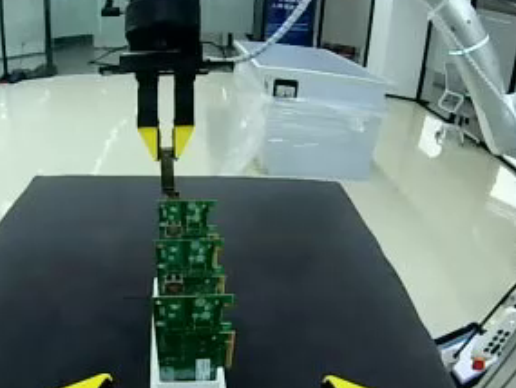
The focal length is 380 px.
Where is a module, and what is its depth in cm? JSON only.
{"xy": [194, 334], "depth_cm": 31.9}
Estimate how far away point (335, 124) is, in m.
2.398
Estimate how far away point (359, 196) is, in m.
2.427
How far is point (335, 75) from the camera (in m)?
2.247
